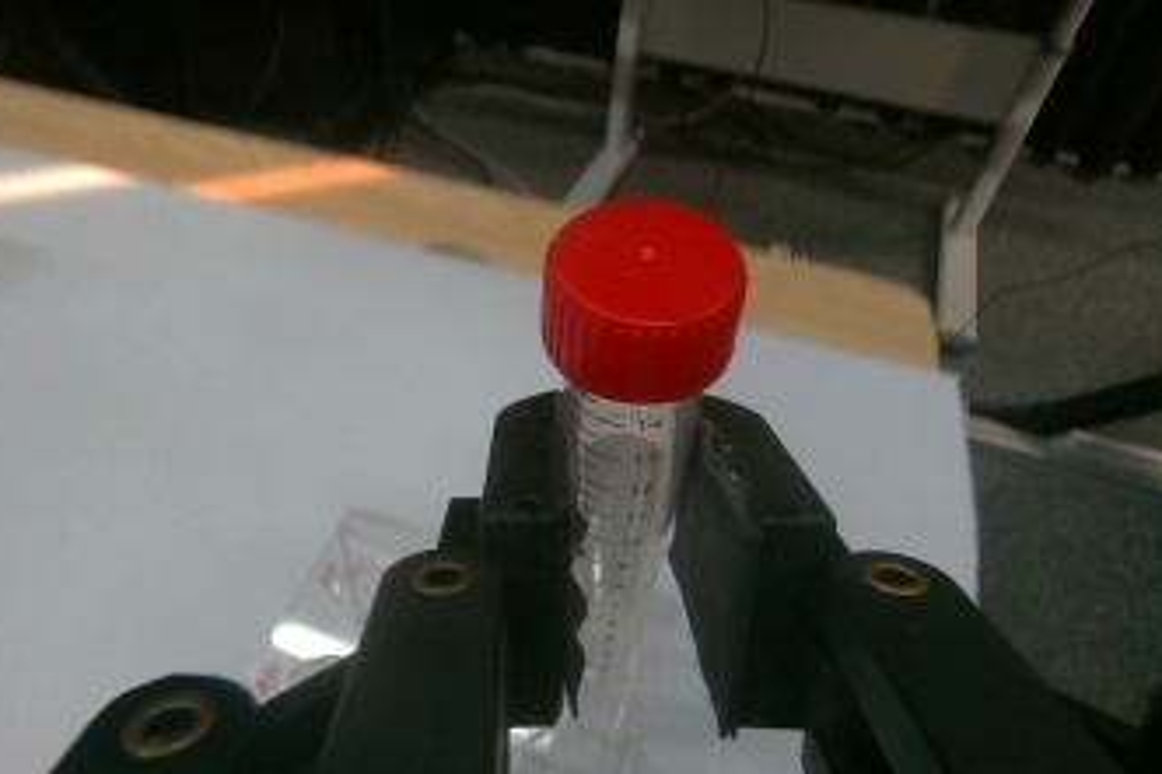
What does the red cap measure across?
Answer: 16 mm
